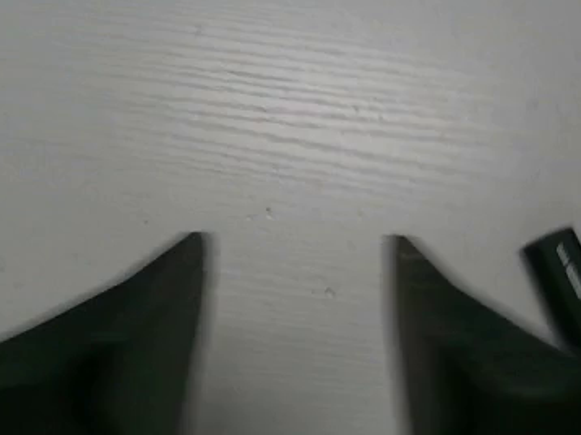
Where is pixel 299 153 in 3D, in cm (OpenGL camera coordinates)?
(0.4, 2.8, -27.1)

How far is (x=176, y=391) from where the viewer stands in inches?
4.78

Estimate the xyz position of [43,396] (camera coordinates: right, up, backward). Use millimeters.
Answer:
(-25, -18, -66)

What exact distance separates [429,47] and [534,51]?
1.94 inches

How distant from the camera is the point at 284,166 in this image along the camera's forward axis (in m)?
0.270

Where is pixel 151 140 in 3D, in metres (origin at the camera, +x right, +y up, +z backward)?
(-0.057, 0.032, -0.267)

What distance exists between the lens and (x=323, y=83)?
27.2 centimetres

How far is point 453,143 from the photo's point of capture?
0.276 metres

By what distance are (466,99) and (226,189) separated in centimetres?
11.2

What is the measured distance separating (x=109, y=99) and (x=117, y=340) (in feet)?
0.647

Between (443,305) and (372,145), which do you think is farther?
(372,145)

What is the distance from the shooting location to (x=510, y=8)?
279 mm

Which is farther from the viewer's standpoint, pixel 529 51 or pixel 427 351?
pixel 529 51

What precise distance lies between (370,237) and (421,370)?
177 millimetres

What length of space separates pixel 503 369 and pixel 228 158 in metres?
0.207

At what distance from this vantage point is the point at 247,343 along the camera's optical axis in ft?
0.876

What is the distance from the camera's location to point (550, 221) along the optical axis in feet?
0.911

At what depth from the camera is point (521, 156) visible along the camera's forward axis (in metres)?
0.278

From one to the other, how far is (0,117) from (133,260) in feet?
0.263

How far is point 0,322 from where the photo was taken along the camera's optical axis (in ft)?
0.856

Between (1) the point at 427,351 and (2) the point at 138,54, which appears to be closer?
(1) the point at 427,351
